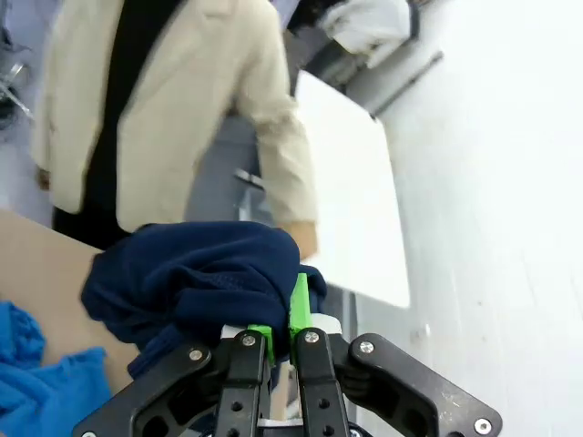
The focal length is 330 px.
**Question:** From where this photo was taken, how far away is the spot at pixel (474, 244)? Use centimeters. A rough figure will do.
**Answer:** 153 cm, roughly.

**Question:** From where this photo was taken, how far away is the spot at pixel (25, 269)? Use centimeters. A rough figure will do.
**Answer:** 55 cm, roughly.

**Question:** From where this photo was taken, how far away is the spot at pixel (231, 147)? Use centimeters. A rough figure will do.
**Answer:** 237 cm, roughly.

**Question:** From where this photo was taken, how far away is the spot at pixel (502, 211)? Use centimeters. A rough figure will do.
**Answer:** 144 cm, roughly.

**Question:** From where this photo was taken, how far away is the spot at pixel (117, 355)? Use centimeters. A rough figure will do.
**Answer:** 59 cm, roughly.

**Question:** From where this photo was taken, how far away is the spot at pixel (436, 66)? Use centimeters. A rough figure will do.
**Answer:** 228 cm, roughly.

